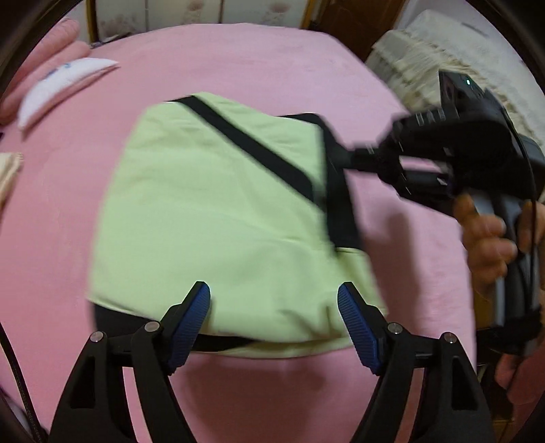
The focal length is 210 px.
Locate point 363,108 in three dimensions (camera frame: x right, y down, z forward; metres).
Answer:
(0.233, -0.307, 0.423)

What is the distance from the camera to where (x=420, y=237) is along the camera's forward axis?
282 millimetres

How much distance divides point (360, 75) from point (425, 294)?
727mm

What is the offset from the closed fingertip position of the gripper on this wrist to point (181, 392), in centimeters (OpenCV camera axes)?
(-9.9, 14.3, 3.5)

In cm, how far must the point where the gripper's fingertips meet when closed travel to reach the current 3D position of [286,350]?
10.7

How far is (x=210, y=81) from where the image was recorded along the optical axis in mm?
407

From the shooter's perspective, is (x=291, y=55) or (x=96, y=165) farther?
(x=291, y=55)

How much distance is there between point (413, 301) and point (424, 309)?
0.097ft

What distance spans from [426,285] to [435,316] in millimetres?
56

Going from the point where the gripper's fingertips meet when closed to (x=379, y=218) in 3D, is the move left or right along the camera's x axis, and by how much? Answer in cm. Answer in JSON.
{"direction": "right", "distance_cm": 16.2}

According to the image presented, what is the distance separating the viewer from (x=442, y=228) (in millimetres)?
301

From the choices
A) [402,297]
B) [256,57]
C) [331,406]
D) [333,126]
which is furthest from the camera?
[256,57]

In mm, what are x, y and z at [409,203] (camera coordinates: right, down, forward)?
(241, -49, 305)

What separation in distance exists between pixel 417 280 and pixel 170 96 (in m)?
0.600

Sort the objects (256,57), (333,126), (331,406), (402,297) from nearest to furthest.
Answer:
1. (331,406)
2. (402,297)
3. (333,126)
4. (256,57)

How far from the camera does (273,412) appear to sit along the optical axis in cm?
16.8

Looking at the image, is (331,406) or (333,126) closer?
(331,406)

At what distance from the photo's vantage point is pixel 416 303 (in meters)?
0.237

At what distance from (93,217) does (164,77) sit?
456mm

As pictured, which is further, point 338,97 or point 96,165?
point 338,97

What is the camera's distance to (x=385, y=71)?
98.8 cm

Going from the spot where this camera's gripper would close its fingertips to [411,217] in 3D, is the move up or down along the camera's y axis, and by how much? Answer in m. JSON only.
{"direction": "up", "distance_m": 0.058}

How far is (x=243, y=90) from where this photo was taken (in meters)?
0.397

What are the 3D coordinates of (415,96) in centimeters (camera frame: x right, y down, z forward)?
(79.8, -74.3, 77.0)

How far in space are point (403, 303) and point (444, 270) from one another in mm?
123

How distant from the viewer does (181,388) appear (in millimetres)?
167

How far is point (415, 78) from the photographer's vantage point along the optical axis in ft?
2.377
